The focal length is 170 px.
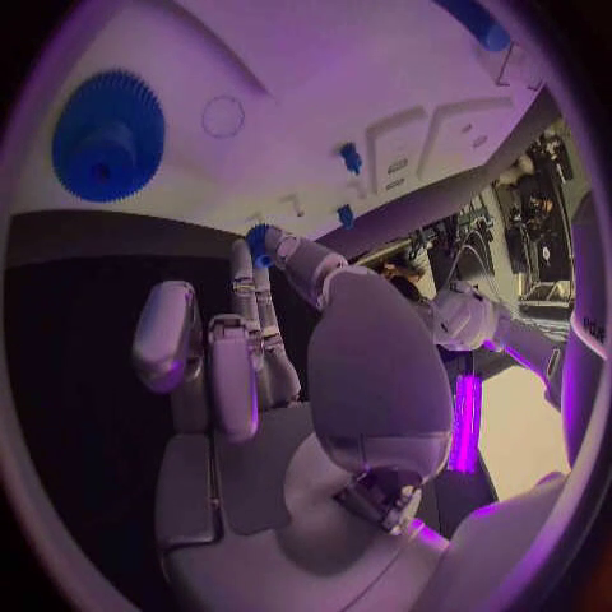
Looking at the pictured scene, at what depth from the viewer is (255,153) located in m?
0.10

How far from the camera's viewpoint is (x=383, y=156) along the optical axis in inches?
5.51

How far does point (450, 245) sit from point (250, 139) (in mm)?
960

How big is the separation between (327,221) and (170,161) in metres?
0.23

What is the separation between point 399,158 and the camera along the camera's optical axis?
0.480 ft

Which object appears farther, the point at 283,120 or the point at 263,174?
the point at 263,174

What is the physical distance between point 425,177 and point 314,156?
0.20 metres

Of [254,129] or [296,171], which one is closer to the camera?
[254,129]

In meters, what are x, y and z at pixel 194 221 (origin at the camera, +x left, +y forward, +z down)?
(0.101, 0.139, -0.064)

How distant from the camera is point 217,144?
83mm

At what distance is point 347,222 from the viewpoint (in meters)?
0.24

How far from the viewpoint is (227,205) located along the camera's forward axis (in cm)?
14.3

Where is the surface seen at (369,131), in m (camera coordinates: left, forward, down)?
(-0.056, 0.109, -0.115)

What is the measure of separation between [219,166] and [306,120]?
0.07 metres

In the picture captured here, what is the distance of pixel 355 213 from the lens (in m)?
0.27

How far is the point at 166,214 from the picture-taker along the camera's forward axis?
112mm

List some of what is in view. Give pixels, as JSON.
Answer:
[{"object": "blue gear", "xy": [109, 134]}]

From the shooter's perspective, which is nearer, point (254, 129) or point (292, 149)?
point (254, 129)
